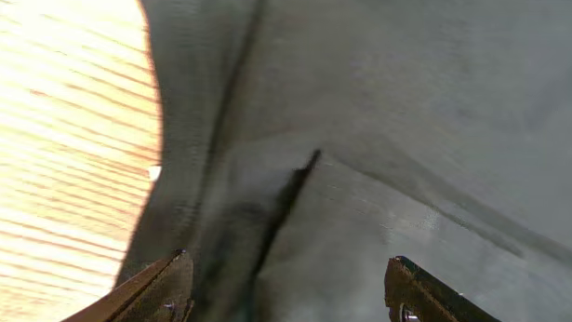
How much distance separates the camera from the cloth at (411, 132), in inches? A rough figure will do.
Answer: Roughly 7 in
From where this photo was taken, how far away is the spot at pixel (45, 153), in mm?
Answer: Roughly 149 mm
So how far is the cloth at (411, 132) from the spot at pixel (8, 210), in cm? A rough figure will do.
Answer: Roughly 21 cm
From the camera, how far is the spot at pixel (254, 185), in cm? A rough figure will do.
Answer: Roughly 16 cm
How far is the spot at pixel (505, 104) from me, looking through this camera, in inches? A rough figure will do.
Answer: Roughly 7 in
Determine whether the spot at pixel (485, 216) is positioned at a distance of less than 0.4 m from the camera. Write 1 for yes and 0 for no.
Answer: 1
